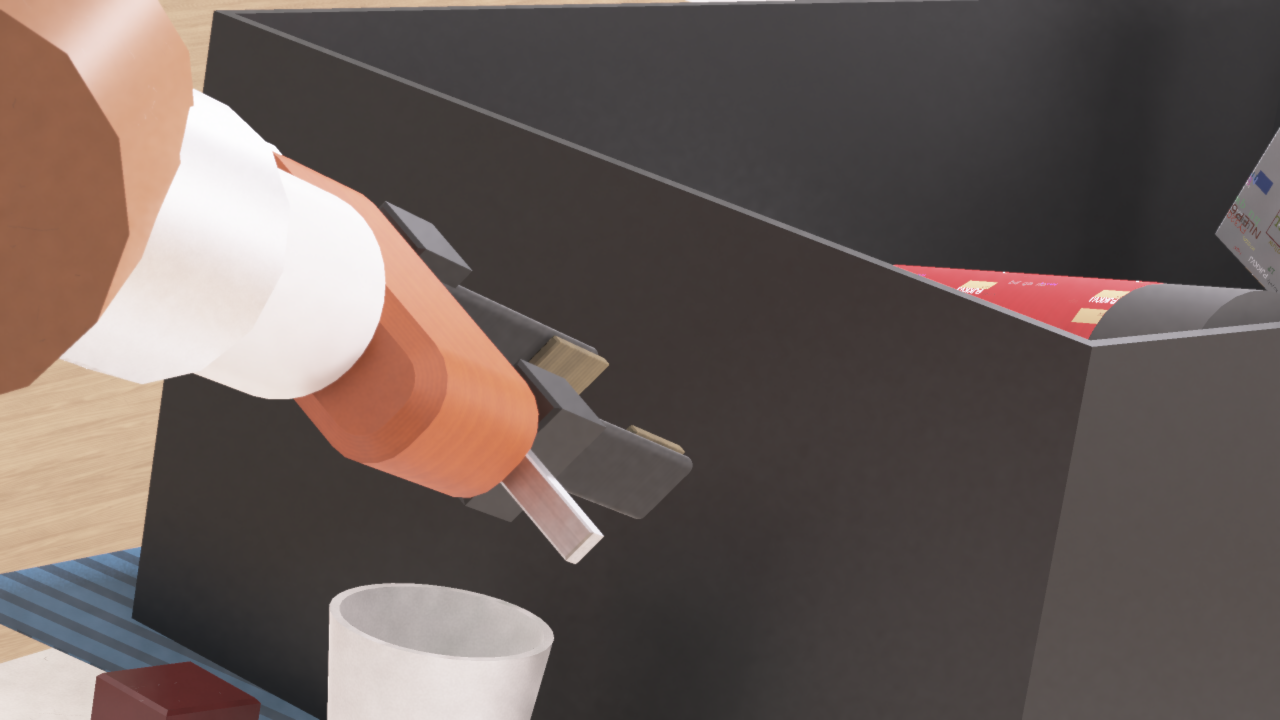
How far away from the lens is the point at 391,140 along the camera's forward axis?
4.869ft

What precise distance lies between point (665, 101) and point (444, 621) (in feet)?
1.14

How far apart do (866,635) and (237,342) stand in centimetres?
54.2

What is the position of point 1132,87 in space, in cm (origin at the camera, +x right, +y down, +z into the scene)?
(20.6, -11.4, 189.5)

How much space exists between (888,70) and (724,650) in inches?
17.76

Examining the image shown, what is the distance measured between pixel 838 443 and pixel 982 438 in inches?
2.25

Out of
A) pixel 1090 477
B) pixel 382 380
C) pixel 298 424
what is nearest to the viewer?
pixel 382 380

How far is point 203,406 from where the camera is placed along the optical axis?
1.56 m

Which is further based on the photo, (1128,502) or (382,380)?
(1128,502)

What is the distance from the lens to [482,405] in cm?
88.0

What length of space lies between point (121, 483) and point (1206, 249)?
2.19 metres

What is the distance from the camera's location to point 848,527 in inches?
53.08

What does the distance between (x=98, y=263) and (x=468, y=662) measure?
0.63 meters

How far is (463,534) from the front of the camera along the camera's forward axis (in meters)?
1.47

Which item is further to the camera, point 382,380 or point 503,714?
point 503,714

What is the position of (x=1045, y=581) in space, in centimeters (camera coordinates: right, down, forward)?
(11.6, 6.3, 129.4)

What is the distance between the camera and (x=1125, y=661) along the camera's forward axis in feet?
4.37

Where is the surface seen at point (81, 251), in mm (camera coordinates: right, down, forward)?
(-89, -17, 727)

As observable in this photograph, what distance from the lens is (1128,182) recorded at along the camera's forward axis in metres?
1.91

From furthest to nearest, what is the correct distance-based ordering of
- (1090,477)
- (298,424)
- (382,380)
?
1. (298,424)
2. (1090,477)
3. (382,380)

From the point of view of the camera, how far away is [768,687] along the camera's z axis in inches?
54.20

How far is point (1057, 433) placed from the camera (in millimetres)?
1287
